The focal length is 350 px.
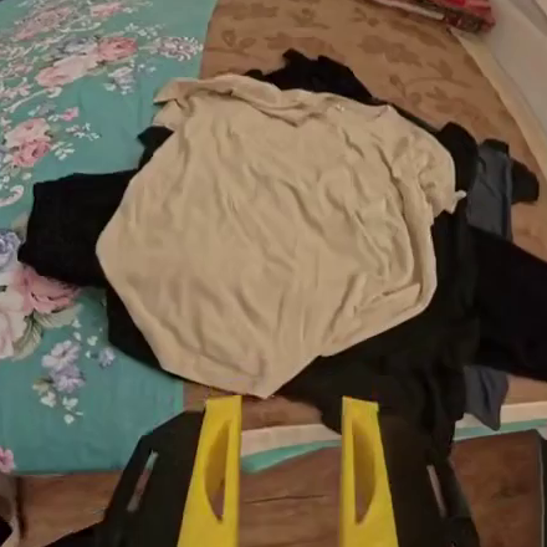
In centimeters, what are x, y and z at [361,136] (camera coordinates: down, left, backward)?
(-27.8, -16.5, -68.1)

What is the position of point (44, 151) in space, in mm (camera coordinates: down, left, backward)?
(-287, 451, -637)

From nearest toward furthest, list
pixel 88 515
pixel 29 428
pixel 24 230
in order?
pixel 29 428
pixel 24 230
pixel 88 515

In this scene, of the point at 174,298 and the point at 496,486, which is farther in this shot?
the point at 496,486

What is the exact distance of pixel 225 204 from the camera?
1.739ft

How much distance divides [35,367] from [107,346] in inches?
4.65

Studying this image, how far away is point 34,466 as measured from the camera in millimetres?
362

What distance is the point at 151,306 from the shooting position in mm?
442

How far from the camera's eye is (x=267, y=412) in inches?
16.55

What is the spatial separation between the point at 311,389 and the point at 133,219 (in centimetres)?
34.4

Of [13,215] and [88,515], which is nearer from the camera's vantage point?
[13,215]

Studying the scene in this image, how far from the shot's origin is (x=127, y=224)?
48.7 cm

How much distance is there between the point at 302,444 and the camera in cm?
41.7

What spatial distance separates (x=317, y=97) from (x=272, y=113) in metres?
0.12

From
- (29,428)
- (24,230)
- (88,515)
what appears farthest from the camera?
(88,515)

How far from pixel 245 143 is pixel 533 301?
613mm

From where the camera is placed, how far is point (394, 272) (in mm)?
529

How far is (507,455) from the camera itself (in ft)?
3.70

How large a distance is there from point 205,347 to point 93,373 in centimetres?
16.7

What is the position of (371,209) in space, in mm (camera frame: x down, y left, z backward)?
(-110, -156, -576)

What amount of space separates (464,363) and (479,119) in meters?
0.78

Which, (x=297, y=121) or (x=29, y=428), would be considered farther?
(x=297, y=121)

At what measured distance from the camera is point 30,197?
0.58m
